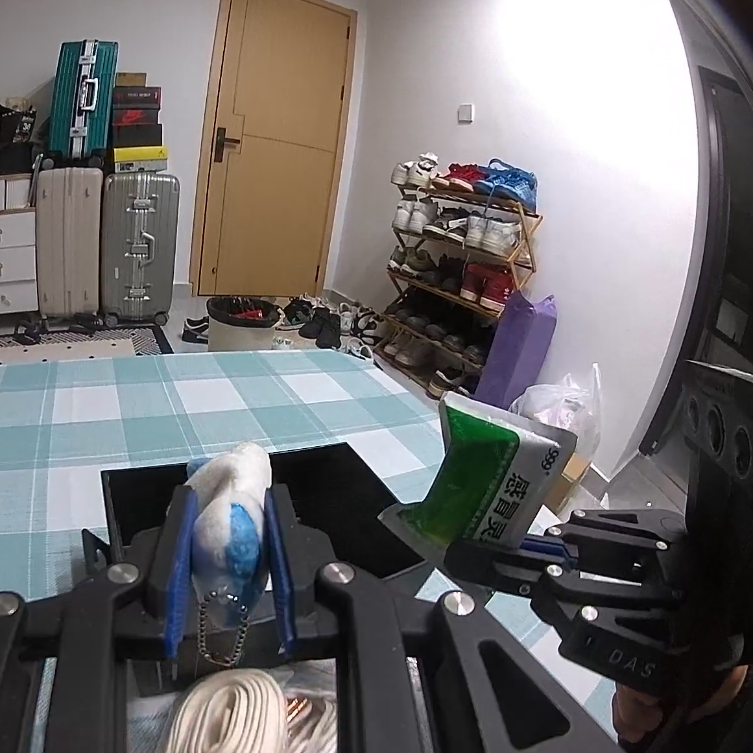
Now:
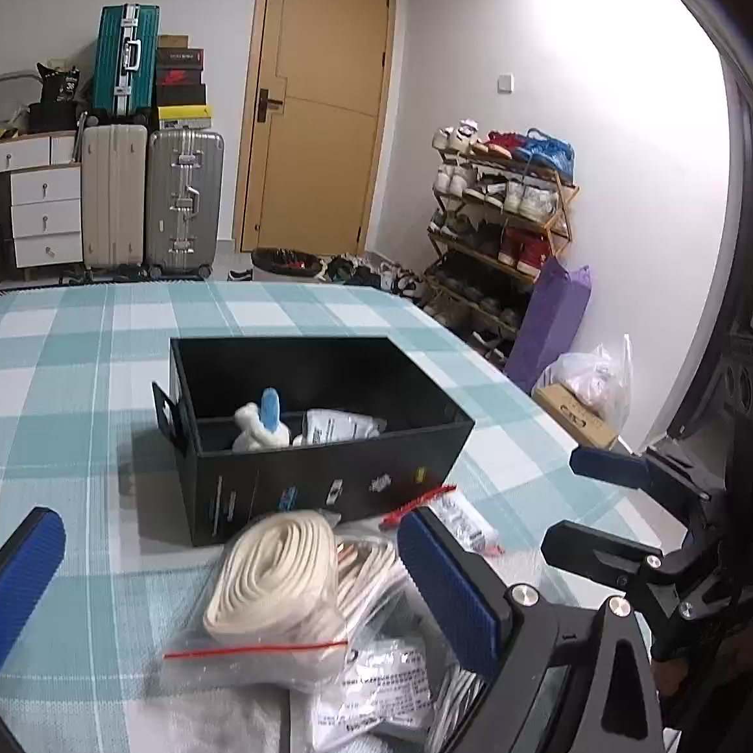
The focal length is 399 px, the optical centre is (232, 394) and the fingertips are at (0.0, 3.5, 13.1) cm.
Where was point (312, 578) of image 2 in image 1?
out of view
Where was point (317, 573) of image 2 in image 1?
[265, 751]
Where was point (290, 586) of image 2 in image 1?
out of view
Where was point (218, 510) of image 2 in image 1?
[161, 676]
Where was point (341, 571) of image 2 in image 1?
[293, 728]
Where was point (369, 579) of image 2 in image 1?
[322, 745]
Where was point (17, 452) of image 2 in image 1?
out of view
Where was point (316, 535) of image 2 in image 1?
[265, 701]
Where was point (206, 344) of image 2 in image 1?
[141, 475]
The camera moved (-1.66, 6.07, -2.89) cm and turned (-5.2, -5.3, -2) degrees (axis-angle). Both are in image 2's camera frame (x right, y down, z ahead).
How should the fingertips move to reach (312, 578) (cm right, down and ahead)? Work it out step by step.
Same point in image 1: out of view, so can't triangulate
Depth ≈ 15.3 cm
Right of the camera ≈ 3.4 cm
Down from the camera ≈ 7.7 cm
From the fingertips = (right, down, depth) - fingertips = (3.4, 7.7, 15.3) - (0.0, 3.5, 13.1) = (3.4, 4.2, 2.2) cm
If I closed now, would that point be between the fingertips? no
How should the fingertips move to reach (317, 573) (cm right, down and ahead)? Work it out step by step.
Same point in image 1: (265, 751)
Lens distortion: too large to triangulate
Depth ≈ 15.6 cm
Right of the camera ≈ 3.6 cm
Down from the camera ≈ 7.7 cm
From the fingertips = (right, down, depth) - fingertips = (3.6, 7.7, 15.6) - (0.0, 3.5, 13.1) = (3.6, 4.2, 2.5) cm
If I closed now, would that point be between the fingertips? no
